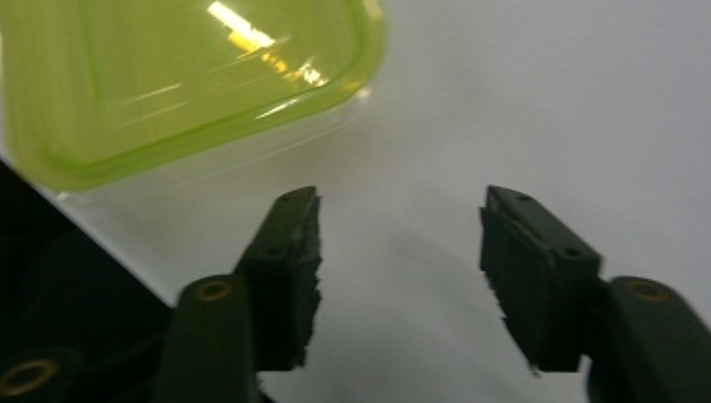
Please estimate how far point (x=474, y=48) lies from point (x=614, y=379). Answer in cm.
Estimated: 13.7 centimeters.
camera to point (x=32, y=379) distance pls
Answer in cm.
Around 5.4 centimeters.
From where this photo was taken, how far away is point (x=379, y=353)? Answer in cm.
It's about 14.5 centimeters away.
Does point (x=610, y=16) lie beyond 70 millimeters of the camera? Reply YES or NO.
YES
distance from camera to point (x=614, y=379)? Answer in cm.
6.2 centimeters or so.
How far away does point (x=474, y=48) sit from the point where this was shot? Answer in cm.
Close to 16.4 centimeters.
